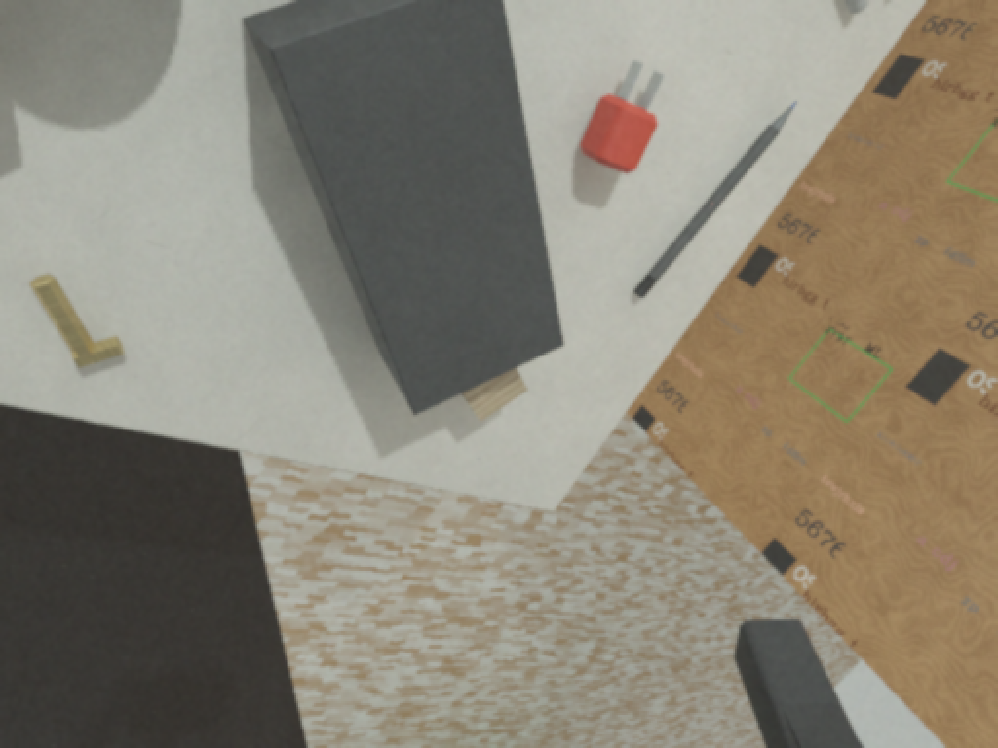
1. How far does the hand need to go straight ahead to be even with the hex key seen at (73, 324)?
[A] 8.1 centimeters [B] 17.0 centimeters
B
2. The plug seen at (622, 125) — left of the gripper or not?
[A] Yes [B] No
B
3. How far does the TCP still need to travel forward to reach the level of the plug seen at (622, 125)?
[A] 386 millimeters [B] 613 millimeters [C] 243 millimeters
C
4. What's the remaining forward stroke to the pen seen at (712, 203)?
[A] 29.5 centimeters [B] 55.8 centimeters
A
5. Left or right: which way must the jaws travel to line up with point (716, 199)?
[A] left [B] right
B
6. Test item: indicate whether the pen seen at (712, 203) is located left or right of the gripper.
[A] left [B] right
B
